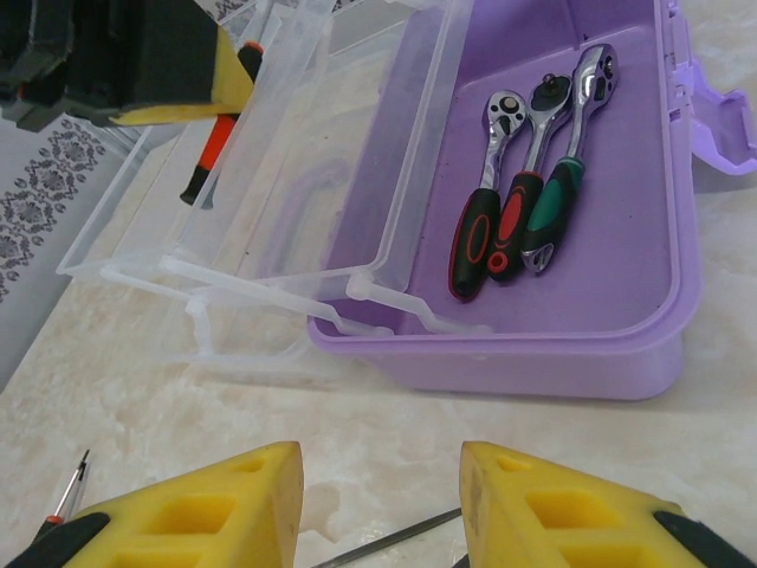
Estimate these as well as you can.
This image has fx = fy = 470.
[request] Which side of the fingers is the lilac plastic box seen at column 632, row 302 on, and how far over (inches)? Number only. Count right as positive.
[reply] 4.6
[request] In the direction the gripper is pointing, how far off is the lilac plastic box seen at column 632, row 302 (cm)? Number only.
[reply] 11.9
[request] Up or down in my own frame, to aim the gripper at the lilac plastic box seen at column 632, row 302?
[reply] down
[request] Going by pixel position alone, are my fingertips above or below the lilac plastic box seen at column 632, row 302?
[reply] below
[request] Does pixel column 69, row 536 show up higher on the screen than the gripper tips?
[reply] no
